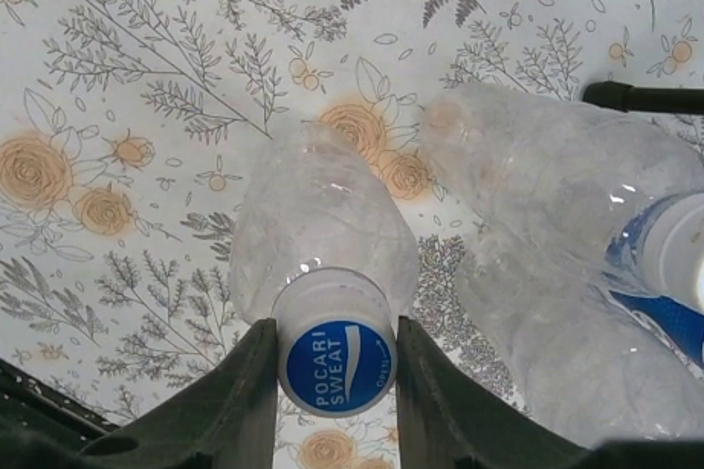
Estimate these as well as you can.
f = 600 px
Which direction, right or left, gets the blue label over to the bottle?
left

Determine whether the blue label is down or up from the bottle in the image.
down

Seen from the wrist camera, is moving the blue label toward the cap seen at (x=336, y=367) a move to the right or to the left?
left

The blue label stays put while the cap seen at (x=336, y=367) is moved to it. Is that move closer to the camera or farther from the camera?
farther

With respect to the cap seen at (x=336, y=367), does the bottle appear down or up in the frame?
up

